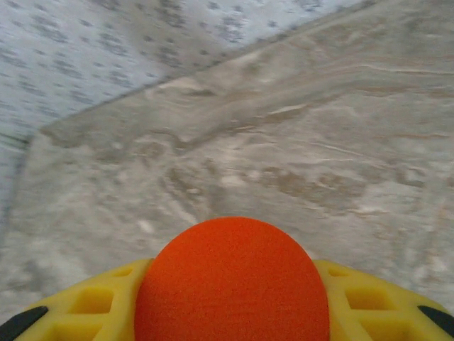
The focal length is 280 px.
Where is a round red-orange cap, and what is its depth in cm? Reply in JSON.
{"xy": [232, 280], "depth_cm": 7.4}
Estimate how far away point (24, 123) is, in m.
0.668
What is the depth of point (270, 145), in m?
0.353
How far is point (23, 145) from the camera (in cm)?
74.0
